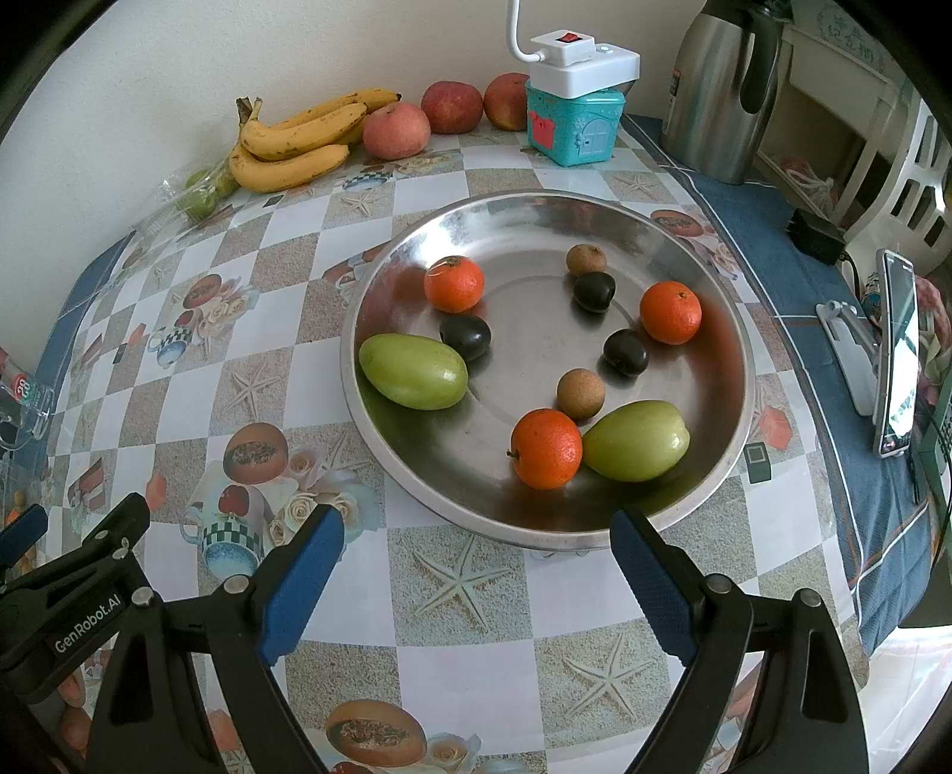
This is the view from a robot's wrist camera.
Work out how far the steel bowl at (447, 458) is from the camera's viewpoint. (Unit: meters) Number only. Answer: 0.18
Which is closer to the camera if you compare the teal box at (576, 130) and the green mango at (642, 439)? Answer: green mango
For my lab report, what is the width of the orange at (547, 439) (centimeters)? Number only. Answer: 3
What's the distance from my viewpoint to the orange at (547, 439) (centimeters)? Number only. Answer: 16
